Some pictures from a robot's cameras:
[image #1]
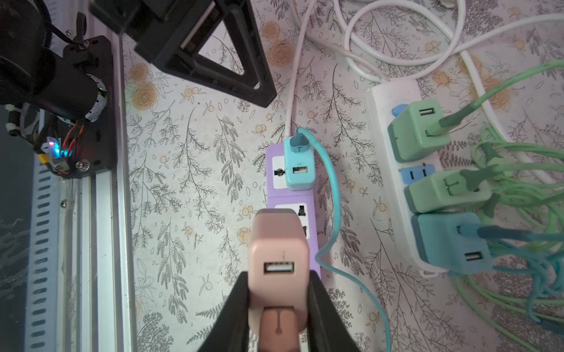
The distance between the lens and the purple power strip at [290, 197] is 208mm.
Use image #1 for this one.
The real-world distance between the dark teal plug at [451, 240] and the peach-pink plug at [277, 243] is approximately 150mm.
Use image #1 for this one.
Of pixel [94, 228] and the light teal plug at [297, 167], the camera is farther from pixel [94, 228].
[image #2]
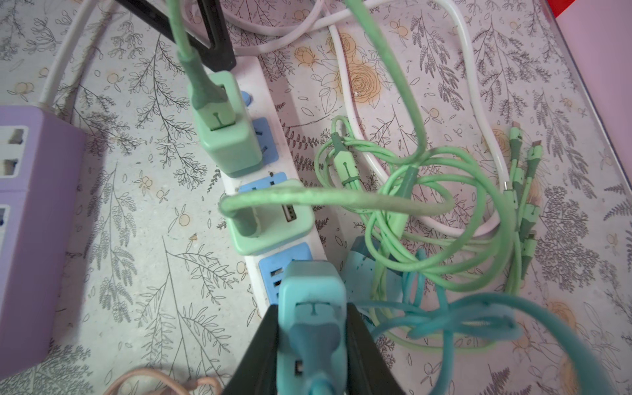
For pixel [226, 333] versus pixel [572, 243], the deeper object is pixel [572, 243].
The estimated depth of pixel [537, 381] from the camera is 170mm.
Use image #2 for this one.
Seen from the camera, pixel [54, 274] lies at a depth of 151mm.
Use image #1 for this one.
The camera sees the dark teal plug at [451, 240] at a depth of 148mm.
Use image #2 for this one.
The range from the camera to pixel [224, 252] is 170mm.
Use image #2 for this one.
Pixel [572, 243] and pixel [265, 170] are 272mm apart.
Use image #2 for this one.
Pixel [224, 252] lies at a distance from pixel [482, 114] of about 248mm.
